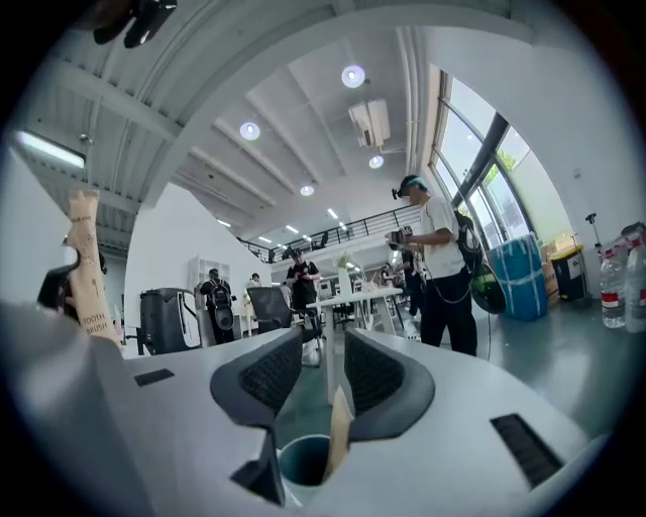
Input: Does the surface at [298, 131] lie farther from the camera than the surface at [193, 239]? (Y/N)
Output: Y.
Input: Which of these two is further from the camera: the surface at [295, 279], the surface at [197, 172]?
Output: surface at [197, 172]
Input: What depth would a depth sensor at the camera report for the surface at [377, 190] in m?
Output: 5.85
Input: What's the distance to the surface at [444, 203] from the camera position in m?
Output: 0.87
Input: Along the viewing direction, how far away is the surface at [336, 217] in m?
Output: 7.18
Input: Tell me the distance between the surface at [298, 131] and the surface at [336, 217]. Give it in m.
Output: 4.02
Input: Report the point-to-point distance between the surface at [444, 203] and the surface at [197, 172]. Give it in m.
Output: 7.10
